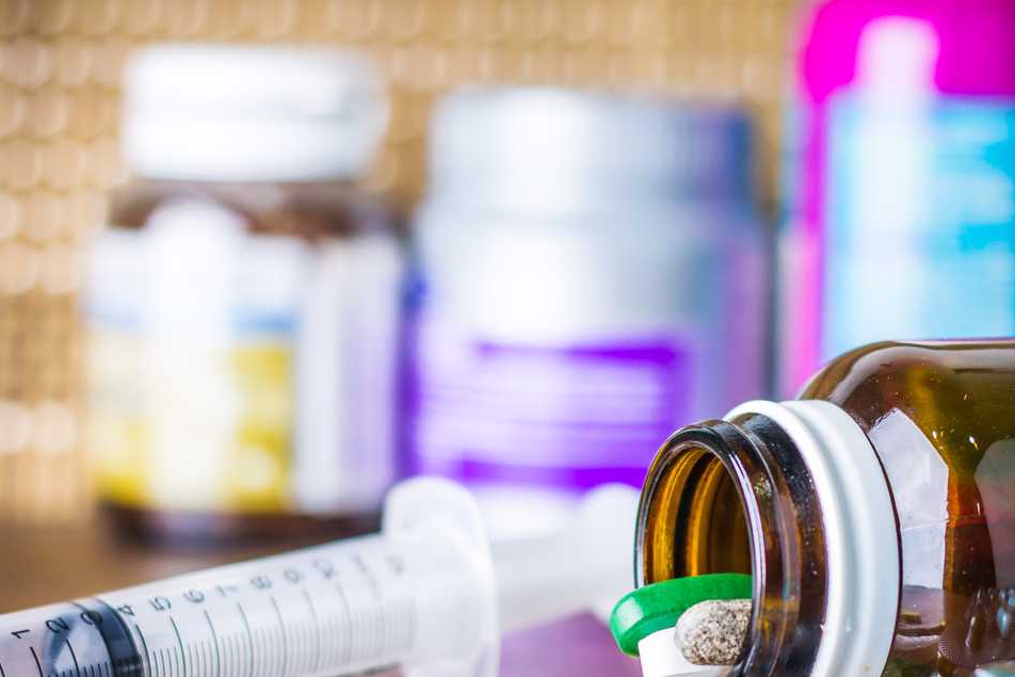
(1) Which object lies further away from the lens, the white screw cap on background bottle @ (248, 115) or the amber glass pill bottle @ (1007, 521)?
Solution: The white screw cap on background bottle.
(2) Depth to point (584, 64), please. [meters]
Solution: 0.508 meters.
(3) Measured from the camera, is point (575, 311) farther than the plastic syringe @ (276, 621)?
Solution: Yes.
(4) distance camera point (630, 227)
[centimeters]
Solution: 43.0 centimeters.
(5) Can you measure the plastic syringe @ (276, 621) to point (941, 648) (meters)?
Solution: 0.088 meters.
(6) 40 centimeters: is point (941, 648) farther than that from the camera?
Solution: No.
